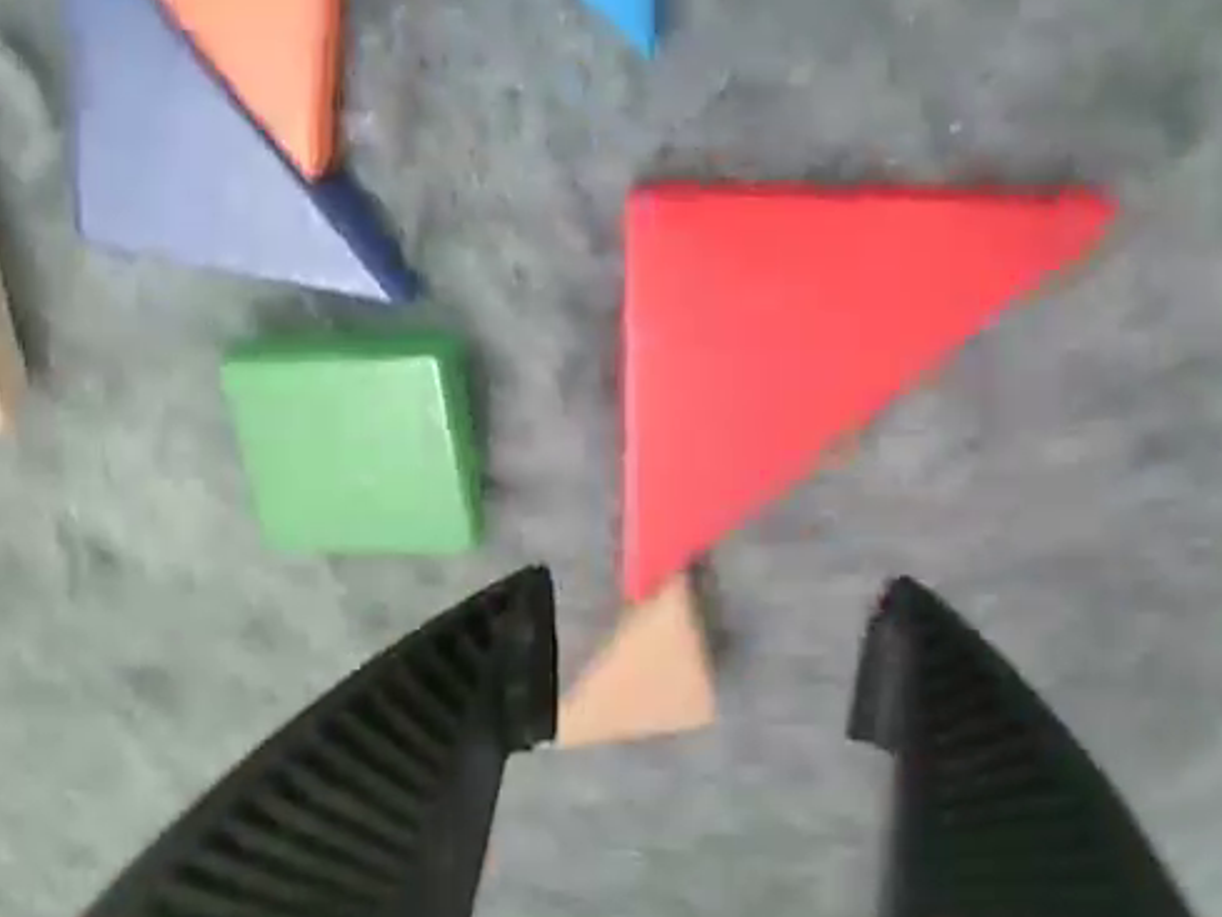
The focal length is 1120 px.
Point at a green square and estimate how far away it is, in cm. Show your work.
Pixel: (356, 436)
Edges: (243, 455), (473, 440)
Span in the image = √((473 - 243)² + (455 - 440)²) = 230 px
True span ≈ 3.6 cm
Distance from the camera = focal length × true span / span in the image = 1120 × 3.6 / 230 = 17.5 cm
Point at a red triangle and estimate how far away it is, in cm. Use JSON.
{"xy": [783, 306], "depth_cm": 16.4}
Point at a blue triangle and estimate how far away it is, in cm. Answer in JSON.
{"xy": [183, 181], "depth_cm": 15.7}
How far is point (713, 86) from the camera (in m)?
0.157
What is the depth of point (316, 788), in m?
0.092
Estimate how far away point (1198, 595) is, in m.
0.195
